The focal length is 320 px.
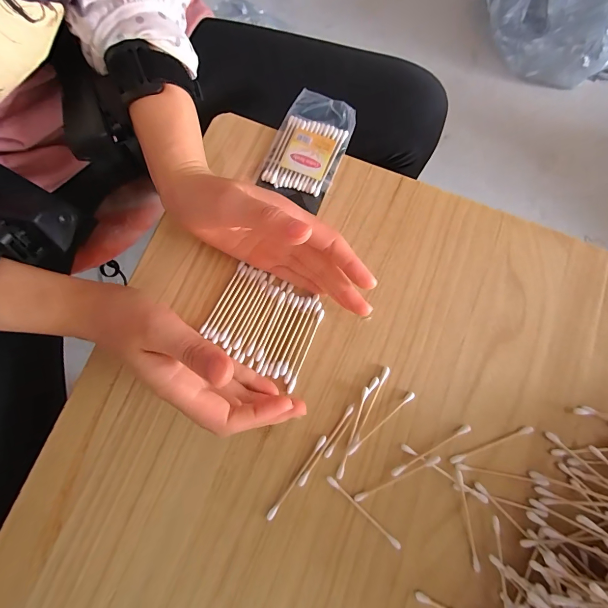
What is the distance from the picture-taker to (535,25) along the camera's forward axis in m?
0.90

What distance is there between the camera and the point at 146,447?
0.815 feet

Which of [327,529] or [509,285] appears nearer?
[327,529]

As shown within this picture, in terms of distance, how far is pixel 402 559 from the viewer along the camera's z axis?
23.5cm

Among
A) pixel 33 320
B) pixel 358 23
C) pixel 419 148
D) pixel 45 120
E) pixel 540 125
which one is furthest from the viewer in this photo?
pixel 358 23

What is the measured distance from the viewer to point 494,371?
26.5cm

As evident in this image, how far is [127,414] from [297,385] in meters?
0.14

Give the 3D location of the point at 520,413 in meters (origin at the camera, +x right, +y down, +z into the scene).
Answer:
(0.173, 0.088, 0.258)

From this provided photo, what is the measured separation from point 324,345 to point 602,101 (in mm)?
1285

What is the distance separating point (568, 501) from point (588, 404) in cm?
7.6

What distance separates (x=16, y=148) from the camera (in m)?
0.25

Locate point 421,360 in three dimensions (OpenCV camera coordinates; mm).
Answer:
(97, 47, 267)

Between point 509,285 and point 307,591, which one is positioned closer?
point 307,591

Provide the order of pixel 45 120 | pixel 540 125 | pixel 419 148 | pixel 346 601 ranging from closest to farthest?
pixel 346 601, pixel 45 120, pixel 419 148, pixel 540 125

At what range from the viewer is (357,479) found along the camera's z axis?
245 mm

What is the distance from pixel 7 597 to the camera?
223mm

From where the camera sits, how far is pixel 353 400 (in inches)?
10.05

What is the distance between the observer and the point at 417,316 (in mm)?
273

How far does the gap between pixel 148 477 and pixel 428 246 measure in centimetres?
29.8

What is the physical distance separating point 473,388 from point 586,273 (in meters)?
0.15

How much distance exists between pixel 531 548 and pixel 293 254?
0.907 feet

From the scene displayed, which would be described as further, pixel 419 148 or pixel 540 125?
pixel 540 125

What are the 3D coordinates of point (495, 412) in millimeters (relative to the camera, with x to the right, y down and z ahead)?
(154, 87, 259)
